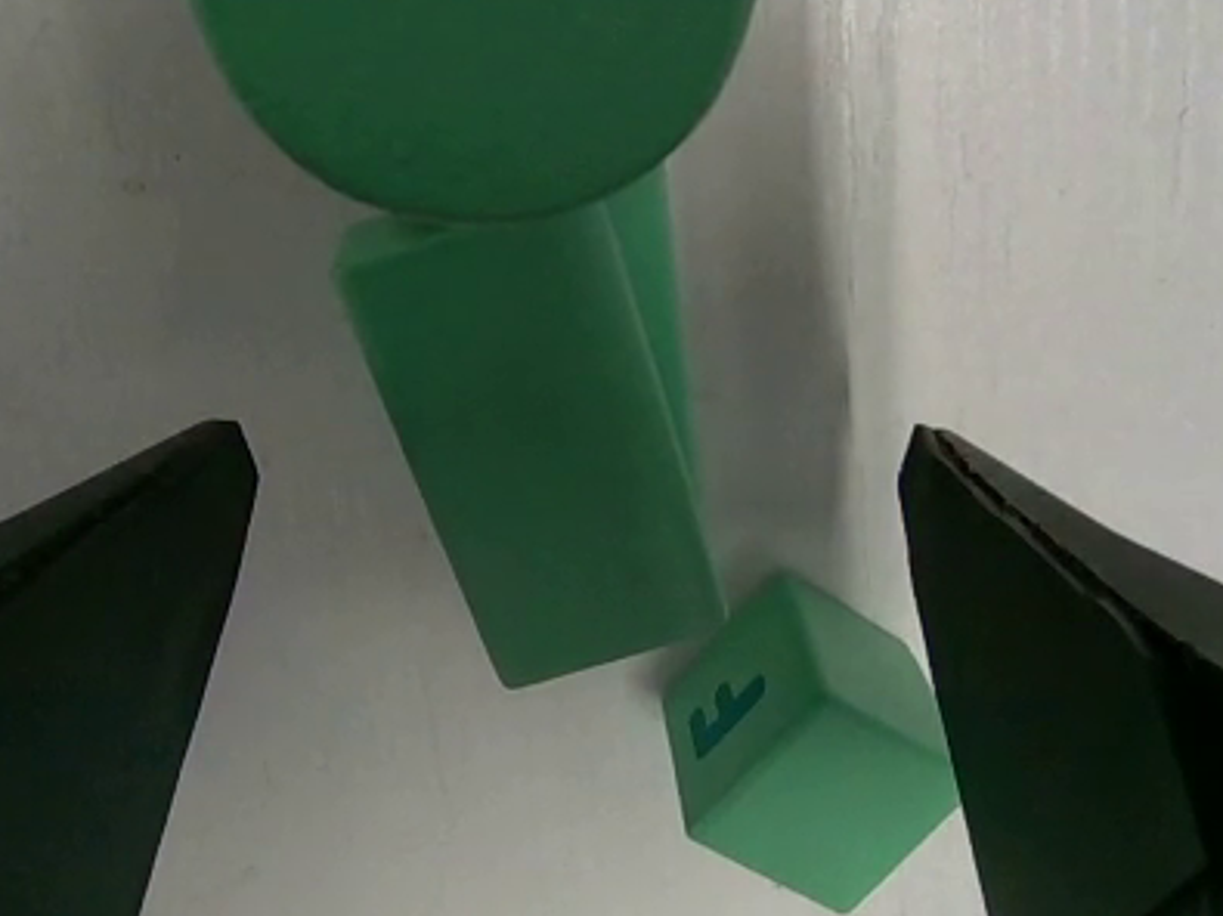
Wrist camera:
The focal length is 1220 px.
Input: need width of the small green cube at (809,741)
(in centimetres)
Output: roughly 4.0 centimetres
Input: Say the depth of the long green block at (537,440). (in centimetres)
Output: roughly 13.7 centimetres
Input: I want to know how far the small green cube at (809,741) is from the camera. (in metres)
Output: roughly 0.159 metres
